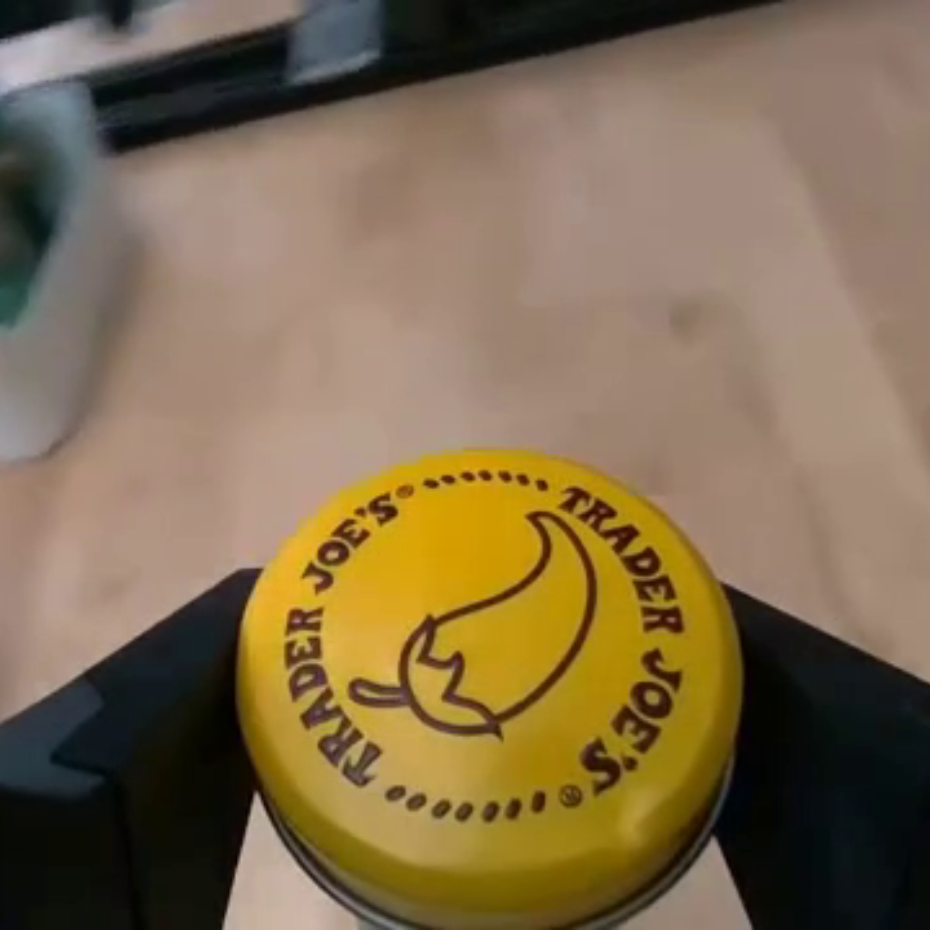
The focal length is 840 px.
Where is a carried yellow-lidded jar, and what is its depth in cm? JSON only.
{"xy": [492, 657], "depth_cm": 7.6}
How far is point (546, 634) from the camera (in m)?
0.076
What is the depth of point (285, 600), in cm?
8.3
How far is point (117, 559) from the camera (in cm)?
38.1
